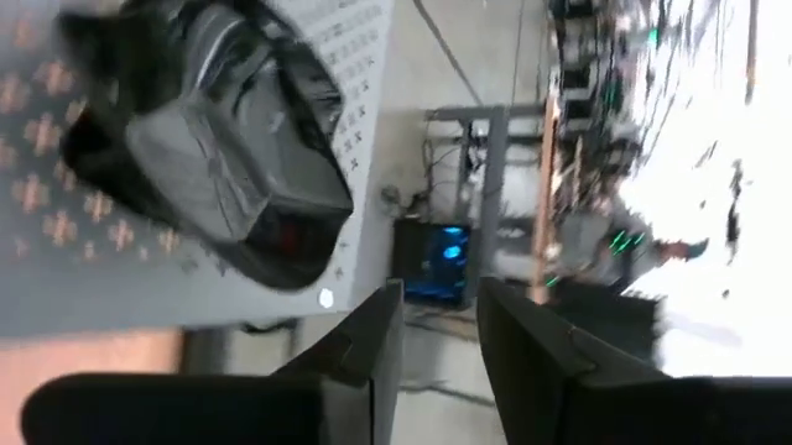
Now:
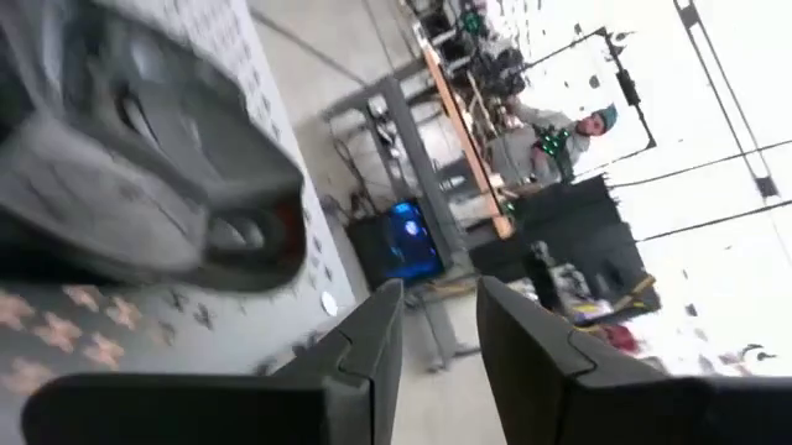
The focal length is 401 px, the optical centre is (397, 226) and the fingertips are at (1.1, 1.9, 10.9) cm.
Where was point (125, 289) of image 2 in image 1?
[175, 228]
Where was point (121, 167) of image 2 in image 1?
[215, 144]
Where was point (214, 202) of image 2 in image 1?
[273, 199]
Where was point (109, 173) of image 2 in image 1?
[205, 147]
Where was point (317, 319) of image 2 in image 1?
[311, 309]
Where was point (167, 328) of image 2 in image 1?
[192, 263]
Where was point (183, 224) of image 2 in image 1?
[244, 205]
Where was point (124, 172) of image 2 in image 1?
[215, 149]
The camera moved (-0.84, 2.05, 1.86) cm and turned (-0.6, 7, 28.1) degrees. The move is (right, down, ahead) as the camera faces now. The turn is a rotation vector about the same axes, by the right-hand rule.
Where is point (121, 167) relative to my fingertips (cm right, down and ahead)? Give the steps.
In image 1: (215, 144)
Lens distortion: small
Corrected for the turn = (215, 144) rotated by (0.6, -7, -28.1) degrees = (134, 249)
Shift in y = 249 - 167 = 82 px
Pixels from centre = 249 - 226 = 23 px
Depth = (focal length × move down - pixels from centre × move ahead) / shift = (401 × 2.05 - 23 × 1.86) / 82 = (822.05 - 42.78) / 82 = 779.27 / 82 = 9.5 cm
Right of the camera = (x - centre x) × depth / focal length = (121 - 397) × 9.5 / 401 = -6.5 cm
Down from the camera = (y - centre y) × depth / focal length = (167 - 226) × 9.5 / 401 = -1.4 cm
From the fingertips = (right, down, depth) - fingertips = (-6.5, -1.4, 9.5) - (1.1, 1.9, 10.9) = (-7.6, -3.3, -1.4) cm
Between the fingers? no
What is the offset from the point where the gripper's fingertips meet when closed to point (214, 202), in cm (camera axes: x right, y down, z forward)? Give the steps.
In image 1: (273, 199)
Lens distortion: small
Corrected for the turn = (273, 199) rotated by (0.6, -7, -28.1) degrees = (220, 270)
Shift in y = 270 - 202 = 68 px
Pixels from centre = 270 - 226 = 44 px
Depth = (focal length × move down - pixels from centre × move ahead) / shift = (401 × 2.05 - 44 × 1.86) / 68 = (822.05 - 81.84) / 68 = 740.21 / 68 = 10.9 cm
Right of the camera = (x - centre x) × depth / focal length = (214 - 397) × 10.9 / 401 = -5.0 cm
Down from the camera = (y - centre y) × depth / focal length = (202 - 226) × 10.9 / 401 = -0.7 cm
From the fingertips = (right, down, depth) - fingertips = (-5.0, -0.7, 10.9) - (1.1, 1.9, 10.9) = (-6.1, -2.6, 0.0) cm
Between the fingers? no
